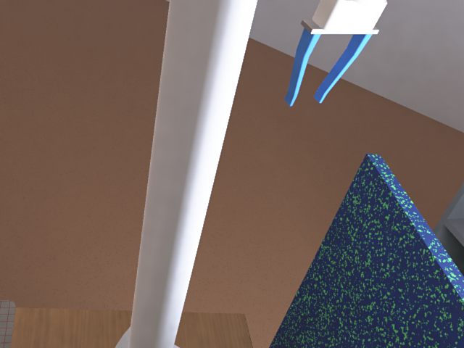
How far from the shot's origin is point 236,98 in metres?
2.779

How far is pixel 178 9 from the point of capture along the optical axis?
0.896ft

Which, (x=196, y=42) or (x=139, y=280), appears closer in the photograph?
(x=196, y=42)

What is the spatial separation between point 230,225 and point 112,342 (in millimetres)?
1249

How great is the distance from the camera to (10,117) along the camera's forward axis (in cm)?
210.0

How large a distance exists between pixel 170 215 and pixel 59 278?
1.281m

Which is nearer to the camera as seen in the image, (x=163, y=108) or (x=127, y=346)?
(x=163, y=108)

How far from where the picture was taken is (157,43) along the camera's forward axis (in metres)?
3.073

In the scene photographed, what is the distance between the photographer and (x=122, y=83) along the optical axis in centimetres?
257.7

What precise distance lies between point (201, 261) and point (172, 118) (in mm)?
1469

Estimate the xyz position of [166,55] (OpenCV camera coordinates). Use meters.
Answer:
(-0.037, -0.067, 0.299)

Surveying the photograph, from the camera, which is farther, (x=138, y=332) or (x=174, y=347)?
(x=174, y=347)

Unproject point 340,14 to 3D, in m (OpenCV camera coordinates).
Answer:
(0.121, -0.178, 0.594)

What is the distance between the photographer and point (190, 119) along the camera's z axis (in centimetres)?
31.2

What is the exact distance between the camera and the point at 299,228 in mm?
2032

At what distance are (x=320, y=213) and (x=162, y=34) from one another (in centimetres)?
164.0

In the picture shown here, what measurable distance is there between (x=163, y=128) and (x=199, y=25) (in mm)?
78

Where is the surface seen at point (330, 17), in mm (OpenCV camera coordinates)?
(109, -175, 593)

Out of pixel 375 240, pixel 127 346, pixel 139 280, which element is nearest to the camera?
pixel 139 280

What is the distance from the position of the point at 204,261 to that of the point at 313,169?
86.3 cm

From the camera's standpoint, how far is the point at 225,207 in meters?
2.012

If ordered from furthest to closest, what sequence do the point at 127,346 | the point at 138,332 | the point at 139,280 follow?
the point at 127,346 → the point at 138,332 → the point at 139,280

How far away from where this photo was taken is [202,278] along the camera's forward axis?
1687 mm
